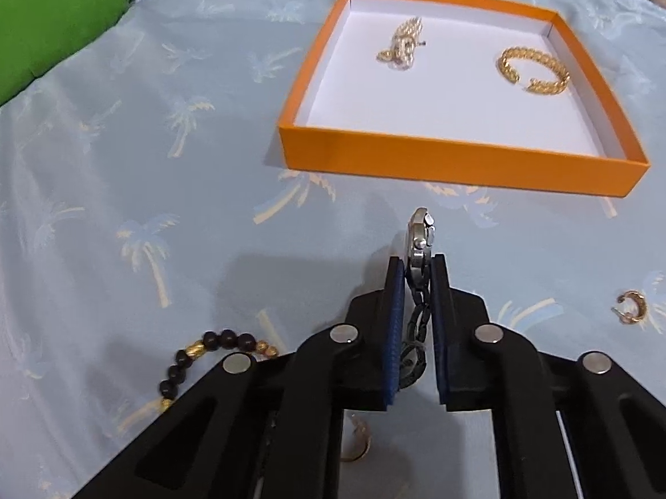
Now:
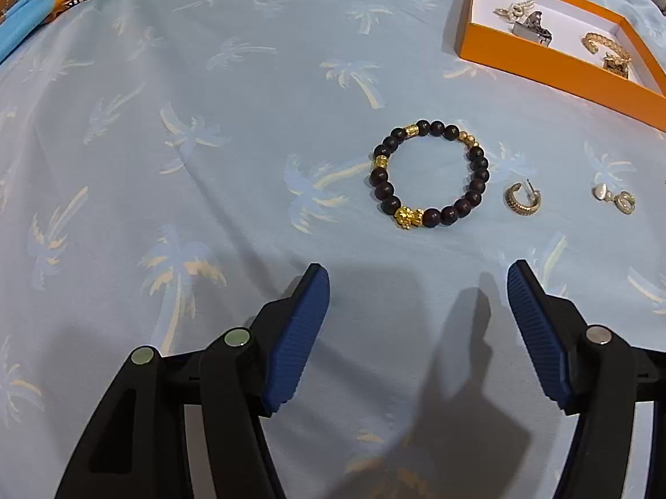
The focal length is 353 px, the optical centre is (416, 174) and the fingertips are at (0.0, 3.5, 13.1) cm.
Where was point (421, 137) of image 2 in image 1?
[211, 352]
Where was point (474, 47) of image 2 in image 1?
[300, 154]
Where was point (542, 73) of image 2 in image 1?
[408, 167]
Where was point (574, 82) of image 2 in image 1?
[462, 169]
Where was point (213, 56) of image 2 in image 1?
[37, 230]
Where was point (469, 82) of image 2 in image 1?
[294, 217]
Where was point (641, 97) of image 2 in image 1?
[573, 168]
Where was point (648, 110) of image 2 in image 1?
[589, 180]
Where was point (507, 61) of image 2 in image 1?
[351, 164]
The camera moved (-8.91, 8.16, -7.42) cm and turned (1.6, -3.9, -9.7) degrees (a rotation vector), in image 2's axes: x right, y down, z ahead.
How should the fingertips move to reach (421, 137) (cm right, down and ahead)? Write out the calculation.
In image 1: (211, 352)
Lens distortion: too large to triangulate
Estimated depth ≈ 19.0 cm
Right of the camera = (x - centre x) * depth / focal length = (421 - 416) * 19.0 / 353 = 0.3 cm
Down from the camera = (y - centre y) * depth / focal length = (137 - 174) * 19.0 / 353 = -2.0 cm
Offset = (right, down, depth) - fingertips = (0.3, -2.0, 19.0) - (0.0, 3.5, 13.1) = (0.3, -5.5, 5.9) cm
Between the fingers? no
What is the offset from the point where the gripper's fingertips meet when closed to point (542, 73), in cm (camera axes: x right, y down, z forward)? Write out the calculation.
In image 1: (408, 167)
Lens distortion: too large to triangulate
Estimated depth ≈ 25.3 cm
Right of the camera ≈ 9.8 cm
Down from the camera ≈ -7.9 cm
Offset = (right, down, depth) - fingertips = (9.8, -7.9, 25.3) - (0.0, 3.5, 13.1) = (9.8, -11.4, 12.2) cm
Between the fingers? no
